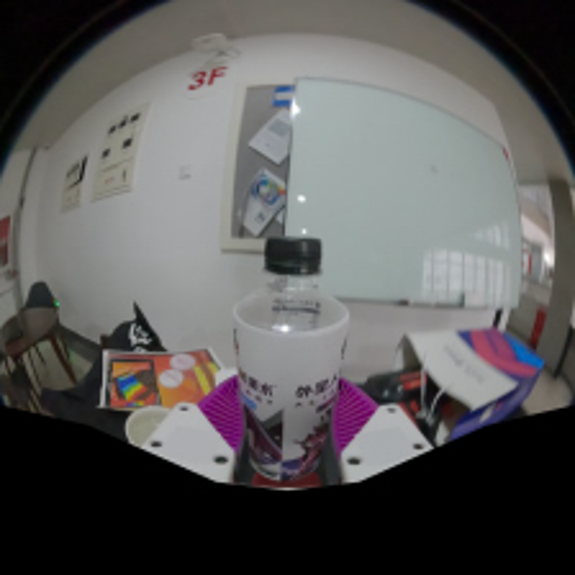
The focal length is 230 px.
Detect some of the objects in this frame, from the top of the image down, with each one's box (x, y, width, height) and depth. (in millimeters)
- glass whiteboard: [285, 80, 236, 228]; 646 mm
- grey bulletin board: [221, 85, 69, 167]; 939 mm
- orange magazine: [100, 349, 121, 62]; 357 mm

